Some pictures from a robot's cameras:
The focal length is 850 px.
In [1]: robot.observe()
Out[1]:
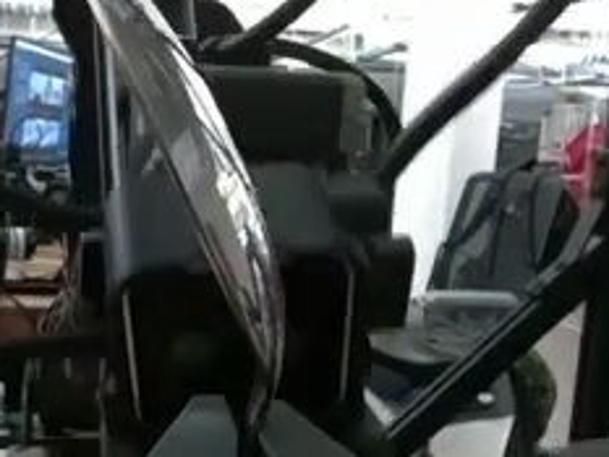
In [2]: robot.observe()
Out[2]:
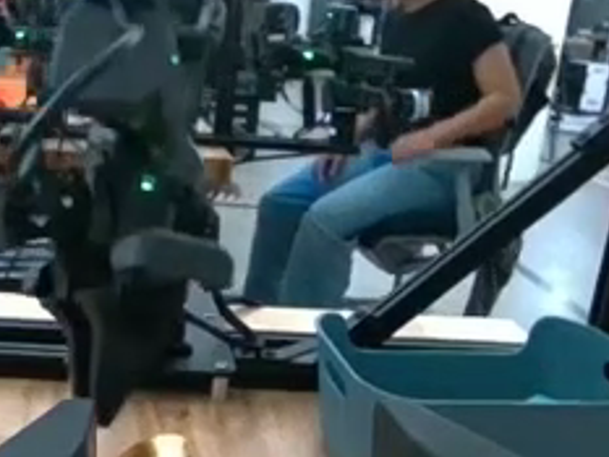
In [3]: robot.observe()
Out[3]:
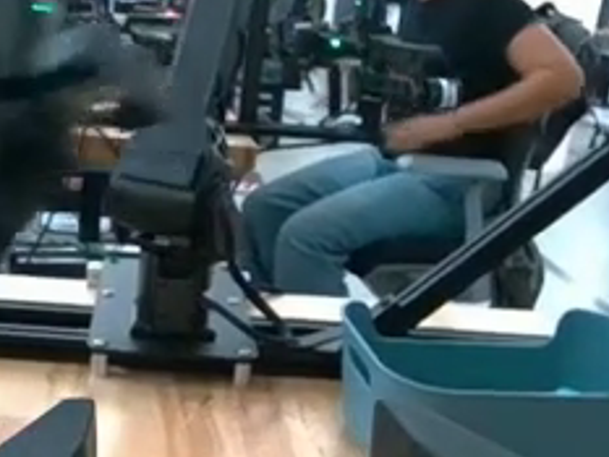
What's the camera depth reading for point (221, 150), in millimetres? 613
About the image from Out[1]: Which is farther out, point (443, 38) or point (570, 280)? point (443, 38)
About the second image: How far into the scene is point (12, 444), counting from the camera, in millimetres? 84
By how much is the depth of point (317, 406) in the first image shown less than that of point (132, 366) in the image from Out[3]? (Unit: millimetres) 432
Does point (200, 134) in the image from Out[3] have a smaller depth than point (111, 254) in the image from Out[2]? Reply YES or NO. NO.
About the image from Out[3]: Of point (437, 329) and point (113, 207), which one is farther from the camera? point (437, 329)
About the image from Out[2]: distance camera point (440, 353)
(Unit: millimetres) 642
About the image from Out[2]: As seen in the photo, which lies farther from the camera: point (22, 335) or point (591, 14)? point (591, 14)
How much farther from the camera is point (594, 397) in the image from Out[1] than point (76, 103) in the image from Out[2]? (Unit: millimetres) 211
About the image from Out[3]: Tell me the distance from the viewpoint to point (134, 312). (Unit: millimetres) 670
